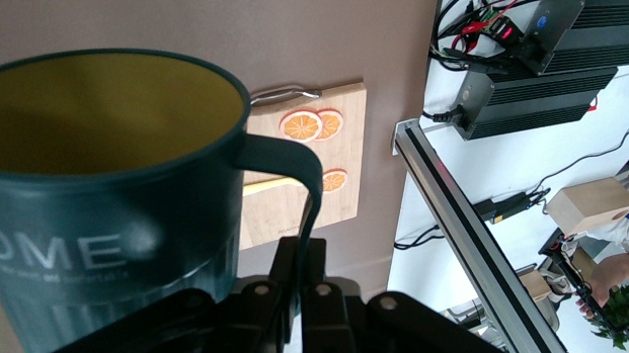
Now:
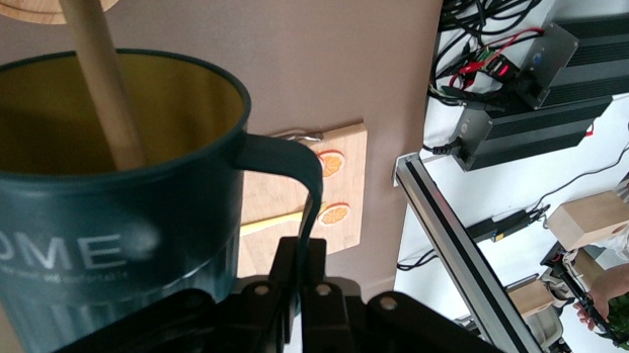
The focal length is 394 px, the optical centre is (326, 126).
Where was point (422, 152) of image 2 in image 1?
[423, 119]
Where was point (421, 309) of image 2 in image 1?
on the gripper
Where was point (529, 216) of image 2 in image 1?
[529, 199]
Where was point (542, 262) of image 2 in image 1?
[540, 251]
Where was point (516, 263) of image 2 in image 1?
[514, 250]
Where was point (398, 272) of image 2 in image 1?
[395, 251]
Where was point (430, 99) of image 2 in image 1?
[432, 62]
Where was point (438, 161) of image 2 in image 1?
[438, 131]
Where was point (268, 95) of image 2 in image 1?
[266, 44]
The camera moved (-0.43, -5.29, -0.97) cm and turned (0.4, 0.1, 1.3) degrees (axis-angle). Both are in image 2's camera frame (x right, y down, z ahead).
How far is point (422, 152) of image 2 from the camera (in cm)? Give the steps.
Same point in image 1: (423, 119)
Lens distortion: small
With the camera's turn undone = (423, 119) rotated by (-0.4, -0.1, -1.3) degrees = (422, 120)
Disparity in y = 120 - 152 = -32 px
Pixels from centre = 120 - 126 = -6 px
Depth = (focal length · move down - pixels from centre · move ahead) / disparity = (394 · (-5.29) - (-6) · (-0.97)) / (-32) = (-2084.26 - 5.82) / (-32) = -2090.08 / (-32) = 65.3 cm
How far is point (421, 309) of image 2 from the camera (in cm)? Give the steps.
Same point in image 1: it moves with the camera, so can't triangulate
Depth ≈ 10.8 cm
